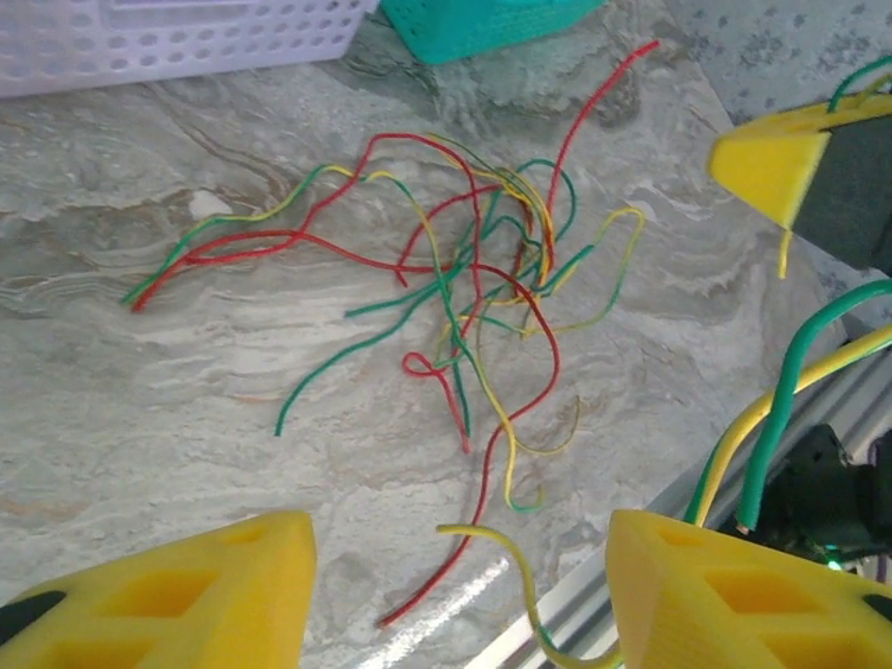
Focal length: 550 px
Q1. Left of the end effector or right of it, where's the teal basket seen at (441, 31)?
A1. To reach the teal basket seen at (441, 31), the hand has to go left.

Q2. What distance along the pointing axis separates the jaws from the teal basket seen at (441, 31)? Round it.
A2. Projected onto the approach axis, the distance from the fingertips to the teal basket seen at (441, 31) comes to 36 cm.

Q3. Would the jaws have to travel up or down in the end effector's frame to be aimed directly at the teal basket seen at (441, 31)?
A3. For pointing at the teal basket seen at (441, 31), the required vertical shift in the tool frame is up.

